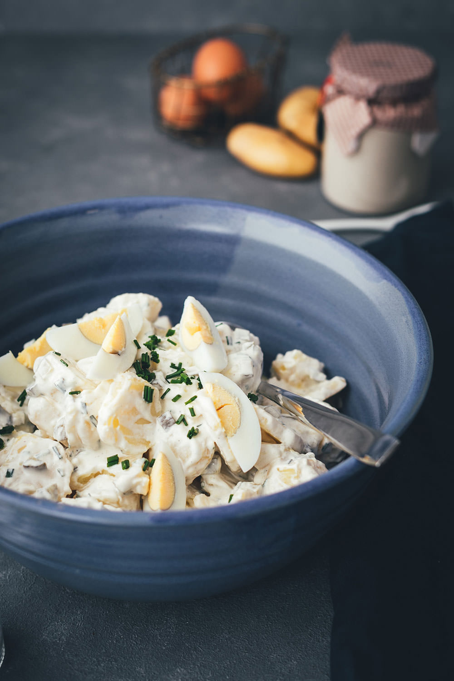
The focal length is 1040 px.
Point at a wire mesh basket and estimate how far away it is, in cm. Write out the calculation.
Position in the image: (224, 93)
Opposite edges: (154, 116), (286, 50)
Apparent span = sqrt((286 - 154)^2 + (116 - 50)^2) = 148 px
Actual span: about 13.7 cm
Distance = focal length * actual span / apparent span = 1040 * 13.7 / 148 = 96.3 cm
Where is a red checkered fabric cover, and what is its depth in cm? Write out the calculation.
Position in the image: (378, 90)
Opposite edges: (323, 101), (436, 77)
Apparent span = sqrt((436 - 323)^2 + (101 - 77)^2) = 116 px
Actual span: about 8.8 cm
Distance = focal length * actual span / apparent span = 1040 * 8.8 / 116 = 78.9 cm
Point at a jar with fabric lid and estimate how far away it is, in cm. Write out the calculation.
Position in the image: (377, 126)
Opposite edges: (372, 214), (382, 42)
Apparent span = sqrt((382 - 372)^2 + (214 - 42)^2) = 172 px
Actual span: about 13.4 cm
Distance = focal length * actual span / apparent span = 1040 * 13.4 / 172 = 81.0 cm
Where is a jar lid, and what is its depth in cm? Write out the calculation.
Position in the image: (381, 70)
Opposite edges: (328, 62), (434, 77)
Apparent span = sqrt((434 - 328)^2 + (77 - 62)^2) = 107 px
Actual span: about 8.2 cm
Distance = focal length * actual span / apparent span = 1040 * 8.2 / 107 = 79.7 cm
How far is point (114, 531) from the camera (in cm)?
48.1
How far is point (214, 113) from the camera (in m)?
0.95
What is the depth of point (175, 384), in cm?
56.4
